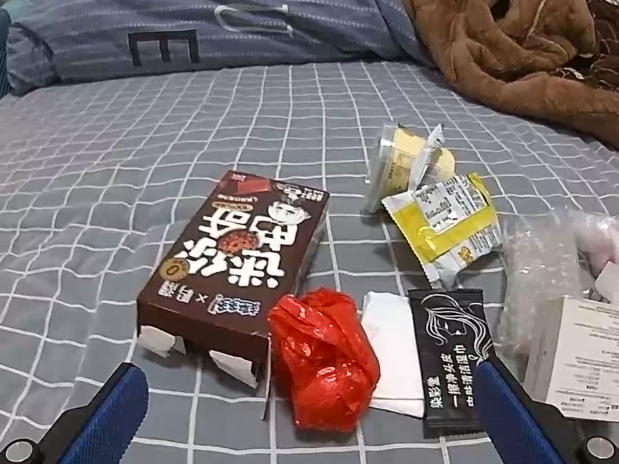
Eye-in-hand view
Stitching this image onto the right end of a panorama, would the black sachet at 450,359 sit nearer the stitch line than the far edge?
No.
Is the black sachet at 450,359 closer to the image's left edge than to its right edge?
No.
